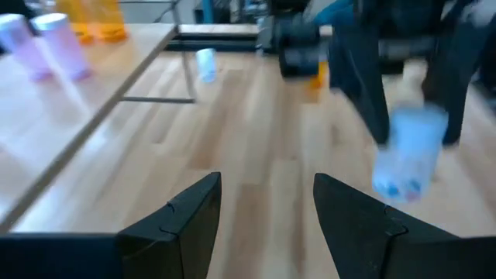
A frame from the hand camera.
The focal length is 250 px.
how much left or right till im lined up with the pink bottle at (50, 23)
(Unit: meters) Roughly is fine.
Left by 0.20 meters.
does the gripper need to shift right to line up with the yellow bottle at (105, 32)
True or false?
False.
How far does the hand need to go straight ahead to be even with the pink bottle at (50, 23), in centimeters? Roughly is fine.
16 centimeters.
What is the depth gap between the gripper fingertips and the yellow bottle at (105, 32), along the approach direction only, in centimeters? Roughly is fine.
27 centimeters.
